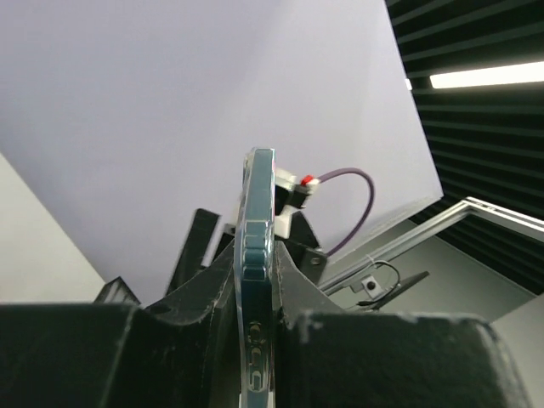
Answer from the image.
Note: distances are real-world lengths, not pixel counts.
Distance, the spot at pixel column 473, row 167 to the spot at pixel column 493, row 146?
approximately 41.8 centimetres

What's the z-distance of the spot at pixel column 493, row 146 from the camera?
approximately 255.7 centimetres

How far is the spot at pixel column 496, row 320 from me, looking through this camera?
approximately 258.4 centimetres

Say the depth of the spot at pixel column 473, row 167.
approximately 295.1 centimetres

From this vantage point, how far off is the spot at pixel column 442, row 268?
approximately 342.3 centimetres

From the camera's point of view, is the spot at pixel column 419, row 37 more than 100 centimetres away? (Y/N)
Y

